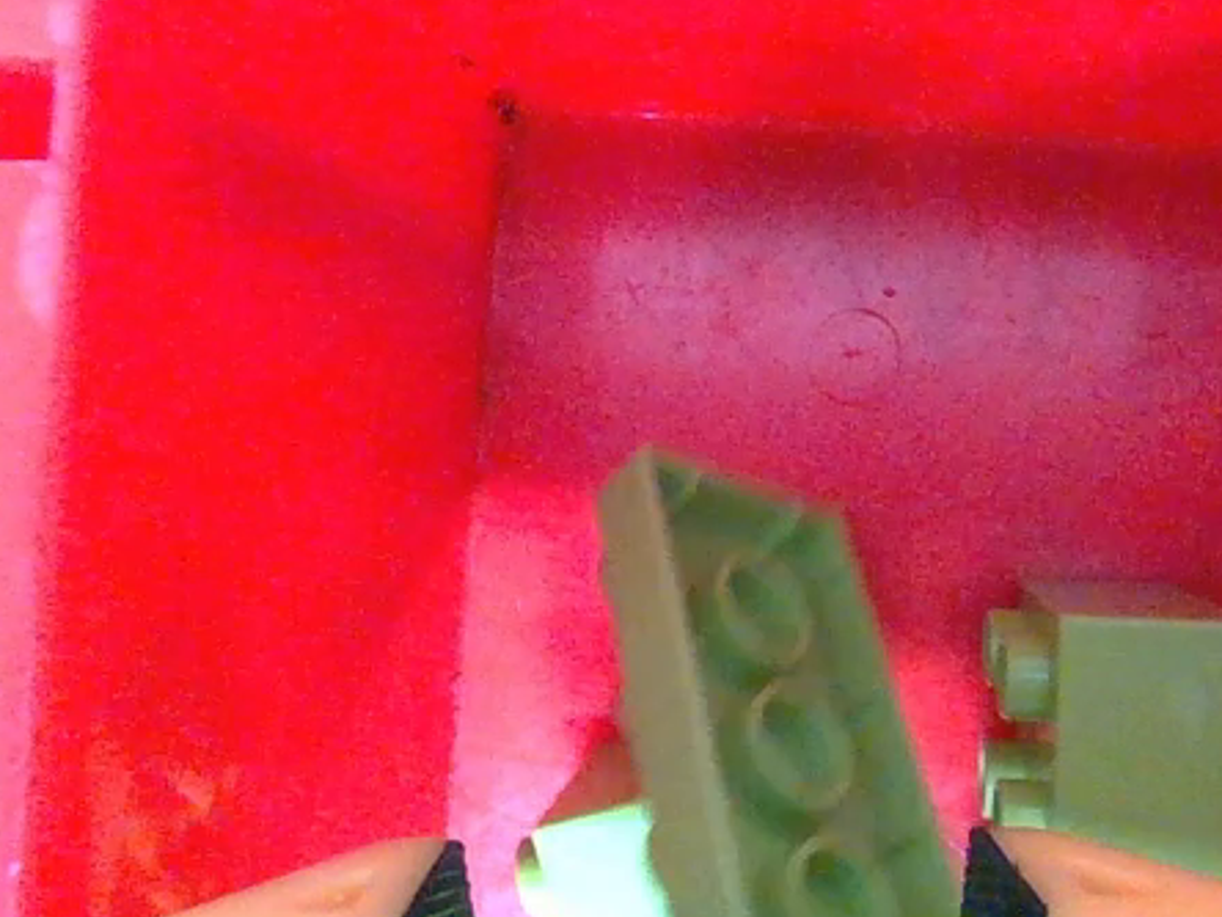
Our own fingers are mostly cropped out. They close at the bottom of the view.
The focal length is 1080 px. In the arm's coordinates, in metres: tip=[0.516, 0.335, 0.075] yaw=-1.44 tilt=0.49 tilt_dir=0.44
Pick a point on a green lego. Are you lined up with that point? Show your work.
Green lego: pixel (796, 852)
Where the gripper would land: (721, 875)
Gap right in the image ≈ 0.006 m
Gap up in the image ≈ 0.001 m
Image right, in the arm's axes = (cos(yaw), sin(yaw)) = (cos(-1.44), sin(-1.44)) = (0.130, -0.991)
Image up, in the arm's axes = (-sin(yaw), cos(yaw)) = (0.991, 0.130)
Move = gap right × image right + gap up × image up = 0.006 × (0.130, -0.991) + 0.001 × (0.991, 0.130) = (0.002, -0.006) m
Target = tip + move = (0.516, 0.335) + (0.002, -0.006) = (0.518, 0.329) m
Length of the move = √(0.002² + (-0.006)²) = 0.006 m
Lined up (within 0.02 m)? 0.006 < 0.02, so yes
